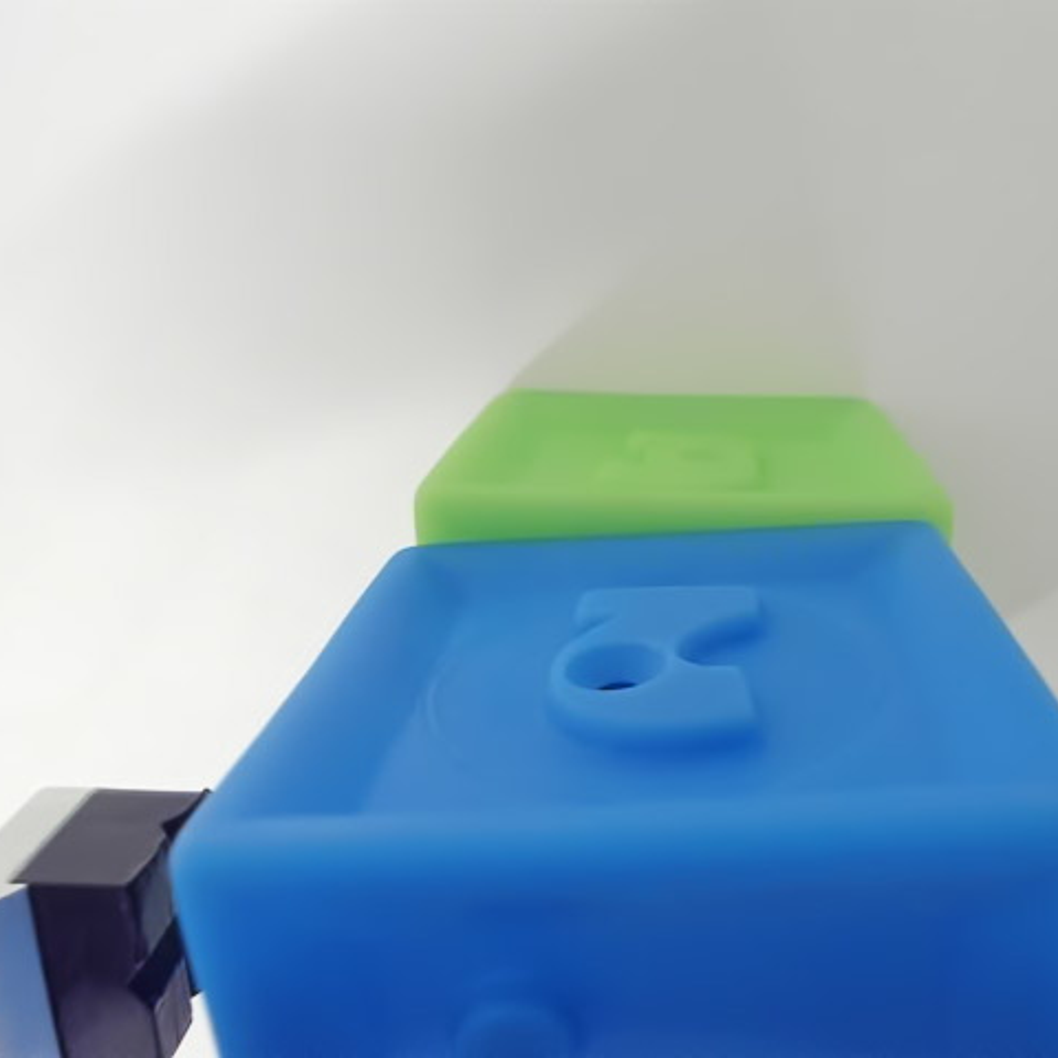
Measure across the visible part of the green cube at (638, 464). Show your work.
Actual size ≈ 5.7 cm
Opposite edges: (434, 467), (921, 461)
Size in the image = √((921 − 434)² + (467 − 461)²) = 487 px
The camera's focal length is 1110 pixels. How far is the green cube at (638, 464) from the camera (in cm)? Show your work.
Depth = focal length × actual size ÷ size in the image = 1110 × 5.7 ÷ 487 = 13.0 cm
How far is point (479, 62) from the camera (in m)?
0.149
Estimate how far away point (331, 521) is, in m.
0.168
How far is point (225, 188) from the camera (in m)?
0.154
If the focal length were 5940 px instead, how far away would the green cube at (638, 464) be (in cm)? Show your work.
Depth = focal length × actual size ÷ size in the image = 5940 × 5.7 ÷ 487 = 69.5 cm
